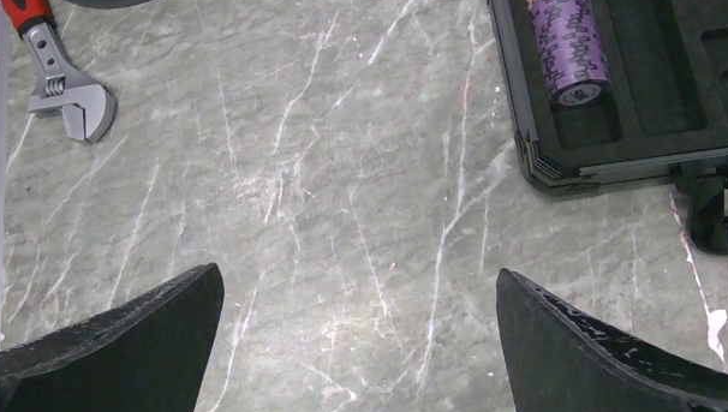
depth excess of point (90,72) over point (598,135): 0.104 metres
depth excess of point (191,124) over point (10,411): 0.357 metres
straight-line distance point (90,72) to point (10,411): 0.448 metres
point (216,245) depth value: 0.391 metres
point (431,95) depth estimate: 0.402 metres
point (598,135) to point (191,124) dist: 0.306 metres
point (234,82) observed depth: 0.426 metres
